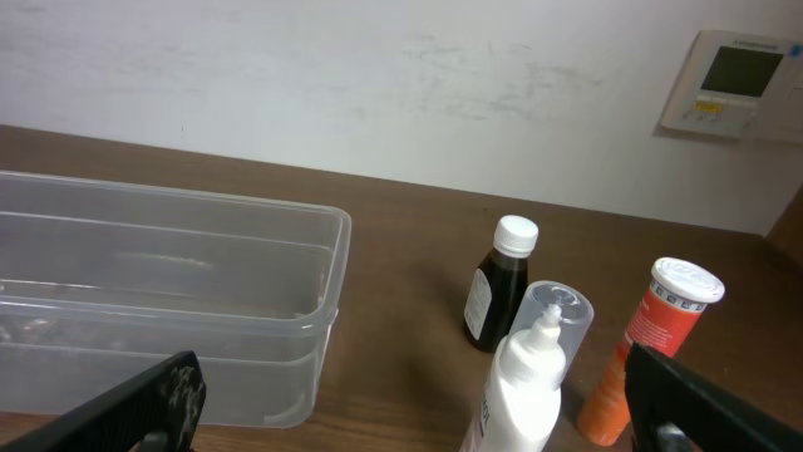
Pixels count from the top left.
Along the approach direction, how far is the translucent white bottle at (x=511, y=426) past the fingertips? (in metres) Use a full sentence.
Only counting the approach direction, the translucent white bottle at (x=511, y=426) is forward of the fingertip plane by 0.051 m.
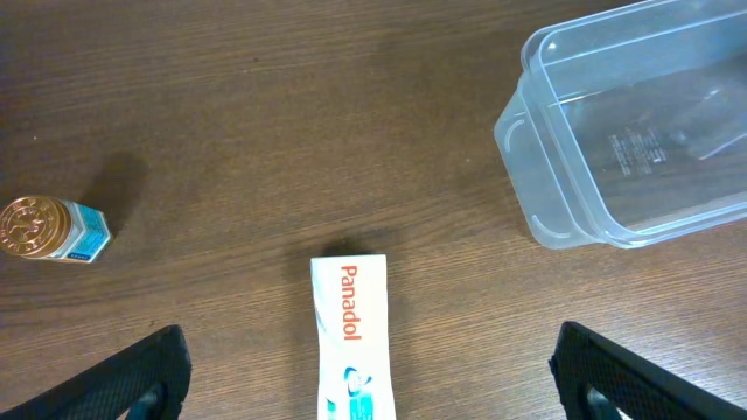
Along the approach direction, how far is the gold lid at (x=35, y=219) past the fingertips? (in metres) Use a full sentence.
Only counting the approach direction, the gold lid at (x=35, y=219) is forward of the fingertip plane by 0.134 m.
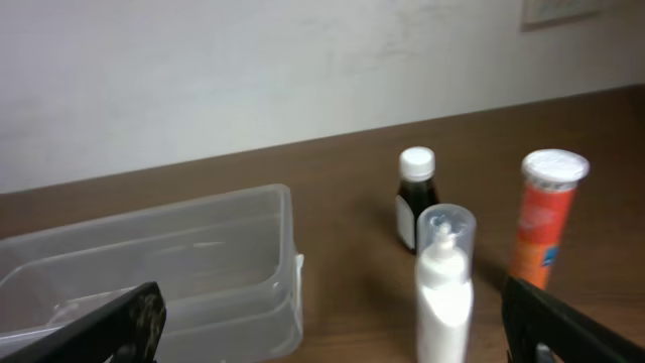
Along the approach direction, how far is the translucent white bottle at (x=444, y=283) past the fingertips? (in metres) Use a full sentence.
Only counting the approach direction, the translucent white bottle at (x=444, y=283) is forward of the fingertip plane by 0.071 m.
